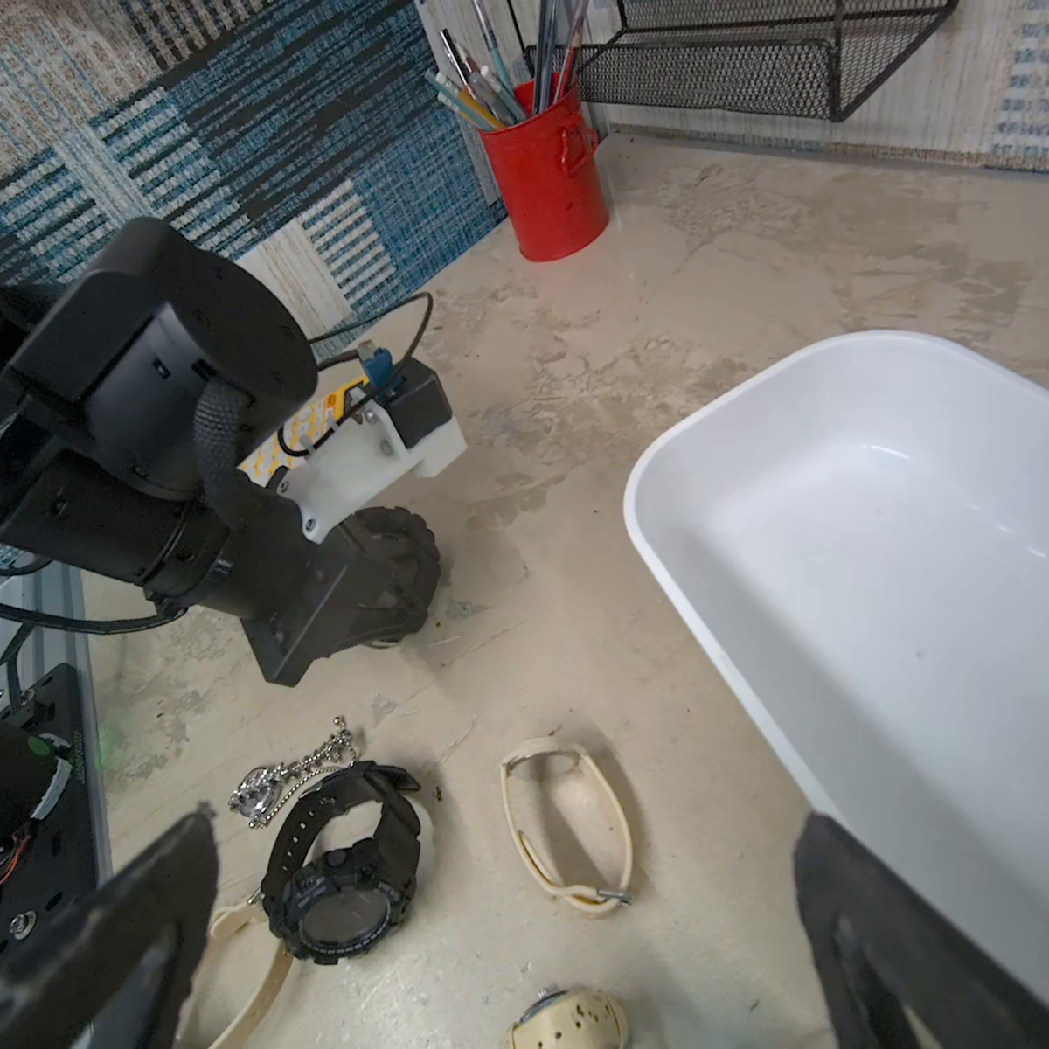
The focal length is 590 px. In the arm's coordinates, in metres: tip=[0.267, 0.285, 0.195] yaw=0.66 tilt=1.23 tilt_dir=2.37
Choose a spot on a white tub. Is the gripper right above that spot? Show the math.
White tub: pixel (956, 580)
Where the gripper would land: (682, 997)
Offset right in the picture ≈ 0.149 m
Offset up in the picture ≈ 0.137 m
Picture right, in the arm's axes = (cos(yaw), sin(yaw)) = (cos(0.66), sin(0.66)) = (0.790, 0.613)
Picture up, in the arm's axes = (-sin(yaw), cos(yaw)) = (-0.613, 0.790)
Move = offset right × picture right + offset up × picture up = 0.149 × (0.790, 0.613) + 0.137 × (-0.613, 0.790) = (0.034, 0.200) m
Target = tip + move = (0.267, 0.285) + (0.034, 0.200) = (0.301, 0.485) m
Distance to move = √(0.034² + 0.200²) = 0.203 m
Lined up (within 0.02 m)? 0.203 ≥ 0.02, so no
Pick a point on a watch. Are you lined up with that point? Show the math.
Watch: pixel (338, 901)
Where the gripper would land: (682, 997)
Offset right in the picture ≈ -0.134 m
Offset up in the picture ≈ 0.030 m
Picture right, in the arm's axes = (cos(yaw), sin(yaw)) = (cos(0.66), sin(0.66)) = (0.790, 0.613)
Picture up, in the arm's axes = (-sin(yaw), cos(yaw)) = (-0.613, 0.790)
Move = offset right × picture right + offset up × picture up = -0.134 × (0.790, 0.613) + 0.030 × (-0.613, 0.790) = (-0.124, -0.058) m
Target = tip + move = (0.267, 0.285) + (-0.124, -0.058) = (0.143, 0.227) m
Distance to move = √((-0.124)² + (-0.058)²) = 0.137 m
Lined up (within 0.02 m)? 0.137 ≥ 0.02, so no
